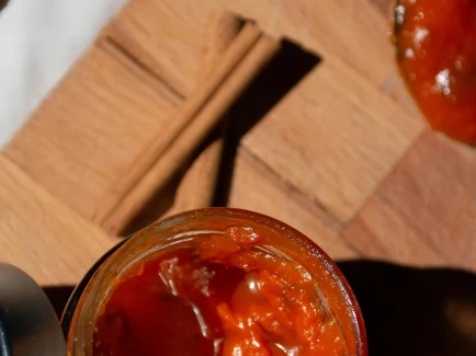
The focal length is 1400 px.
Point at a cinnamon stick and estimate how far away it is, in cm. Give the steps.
Pixel: (188, 128)
Edges: (104, 227), (267, 34)
Size in the image = √((267 − 104)² + (227 − 34)²) = 253 px
Physical size ≈ 6.7 cm
Distance from the camera = focal length × physical size ÷ size in the image = 1400 × 6.7 ÷ 253 = 37.1 cm
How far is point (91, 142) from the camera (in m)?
0.373
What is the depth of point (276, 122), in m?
0.383
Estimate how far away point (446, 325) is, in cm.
37.9
